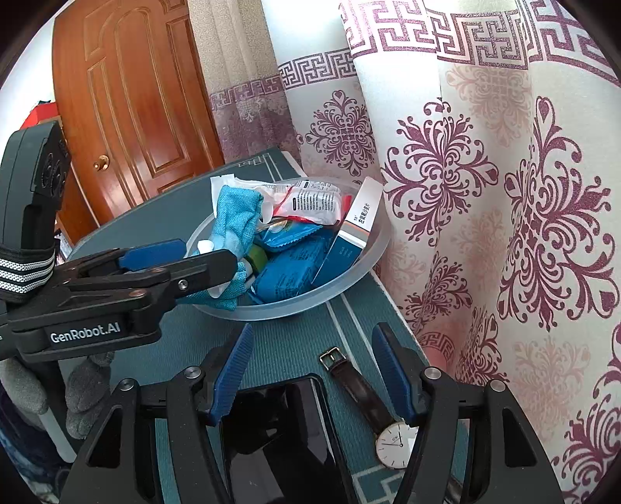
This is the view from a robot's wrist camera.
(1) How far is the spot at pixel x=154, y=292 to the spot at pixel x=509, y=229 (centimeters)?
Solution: Roughly 23.4 centimeters
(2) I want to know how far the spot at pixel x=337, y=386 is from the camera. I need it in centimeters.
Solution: Roughly 14.3 centimeters
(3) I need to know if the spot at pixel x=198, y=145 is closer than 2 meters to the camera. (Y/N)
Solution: Y
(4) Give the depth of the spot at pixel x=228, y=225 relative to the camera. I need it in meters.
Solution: Roughly 0.171 meters
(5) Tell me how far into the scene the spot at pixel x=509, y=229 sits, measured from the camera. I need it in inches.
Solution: Roughly 5.6 inches
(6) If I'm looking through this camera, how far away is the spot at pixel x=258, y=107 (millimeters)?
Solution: Roughly 511 millimeters
